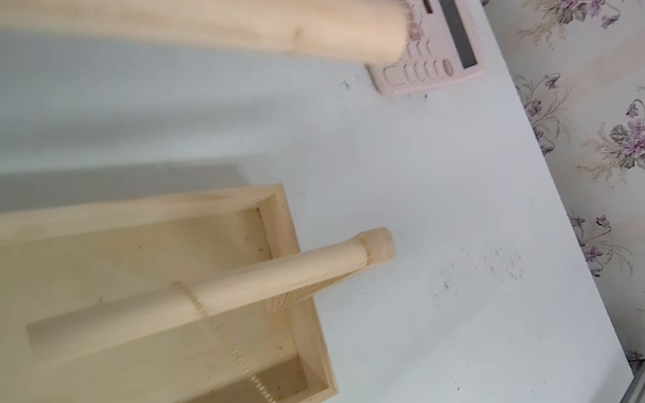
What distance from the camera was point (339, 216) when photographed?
0.40 m

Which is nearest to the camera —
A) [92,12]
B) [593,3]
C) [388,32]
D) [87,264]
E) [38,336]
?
[92,12]

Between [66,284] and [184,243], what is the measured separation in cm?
6.8

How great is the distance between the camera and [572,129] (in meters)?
0.61

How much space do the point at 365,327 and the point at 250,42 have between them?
0.997ft

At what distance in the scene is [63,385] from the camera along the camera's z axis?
10.94 inches

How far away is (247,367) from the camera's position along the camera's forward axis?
12.66 inches

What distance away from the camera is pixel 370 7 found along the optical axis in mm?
126

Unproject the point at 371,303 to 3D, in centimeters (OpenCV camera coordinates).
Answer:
(4.7, 8.7, 38.8)

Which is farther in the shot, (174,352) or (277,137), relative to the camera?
(277,137)

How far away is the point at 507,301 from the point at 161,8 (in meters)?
0.47

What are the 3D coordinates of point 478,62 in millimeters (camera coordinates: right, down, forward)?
(186, -153, 506)

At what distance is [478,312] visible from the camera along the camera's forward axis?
44.4cm

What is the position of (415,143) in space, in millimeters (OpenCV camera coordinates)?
(104, -58, 472)

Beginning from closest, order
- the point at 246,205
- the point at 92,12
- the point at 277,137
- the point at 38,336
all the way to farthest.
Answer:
the point at 92,12 → the point at 38,336 → the point at 246,205 → the point at 277,137

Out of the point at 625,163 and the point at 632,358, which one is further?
the point at 632,358

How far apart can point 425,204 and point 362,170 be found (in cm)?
7.8

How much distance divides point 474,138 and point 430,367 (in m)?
0.27

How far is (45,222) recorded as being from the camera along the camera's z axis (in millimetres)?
272

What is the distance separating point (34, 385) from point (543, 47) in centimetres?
66.8

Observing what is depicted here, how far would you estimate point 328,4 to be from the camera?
11.8cm

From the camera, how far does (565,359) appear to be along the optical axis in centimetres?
49.2

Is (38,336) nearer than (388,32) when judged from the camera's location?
No
